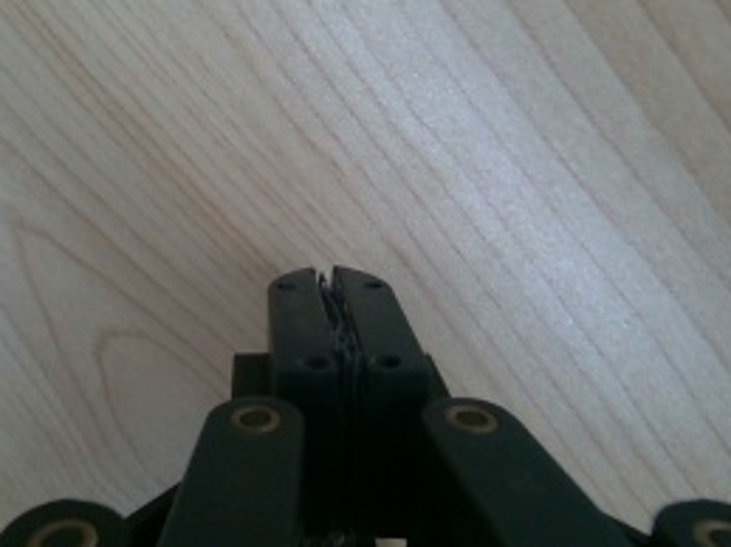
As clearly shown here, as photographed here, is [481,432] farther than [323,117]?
No

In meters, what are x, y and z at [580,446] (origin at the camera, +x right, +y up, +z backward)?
(0.044, -0.036, -0.134)

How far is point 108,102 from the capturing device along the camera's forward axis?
115 millimetres

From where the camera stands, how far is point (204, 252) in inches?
4.75

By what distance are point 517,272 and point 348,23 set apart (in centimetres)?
5.9

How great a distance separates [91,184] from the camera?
0.117 meters

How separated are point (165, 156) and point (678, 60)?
0.101 meters

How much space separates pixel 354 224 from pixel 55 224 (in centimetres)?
6.1

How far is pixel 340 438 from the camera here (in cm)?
8.1

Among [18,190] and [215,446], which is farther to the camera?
[18,190]

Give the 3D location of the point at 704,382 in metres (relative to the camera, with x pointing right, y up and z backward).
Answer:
(0.068, -0.022, -0.136)

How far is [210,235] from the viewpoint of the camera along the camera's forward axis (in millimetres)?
121

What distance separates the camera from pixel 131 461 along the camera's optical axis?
0.123 m

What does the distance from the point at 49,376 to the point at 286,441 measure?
0.253 feet

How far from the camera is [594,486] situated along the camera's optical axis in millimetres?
136

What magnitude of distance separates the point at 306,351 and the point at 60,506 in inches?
1.44

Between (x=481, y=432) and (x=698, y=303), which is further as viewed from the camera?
(x=698, y=303)

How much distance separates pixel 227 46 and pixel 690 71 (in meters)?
0.089

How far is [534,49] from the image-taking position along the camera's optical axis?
0.408 ft

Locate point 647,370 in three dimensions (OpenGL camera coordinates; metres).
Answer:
(0.056, -0.020, -0.134)

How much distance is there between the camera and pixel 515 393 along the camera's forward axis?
13.1 centimetres
